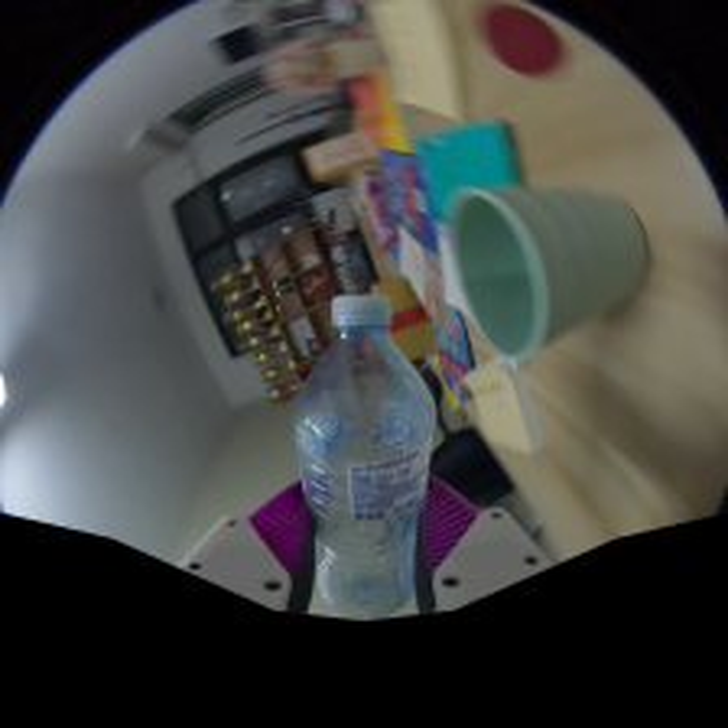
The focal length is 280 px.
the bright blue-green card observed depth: 0.22 m
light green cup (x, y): (547, 261)
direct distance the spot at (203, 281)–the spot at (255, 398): 1.73 m
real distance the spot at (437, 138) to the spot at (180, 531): 3.11 m
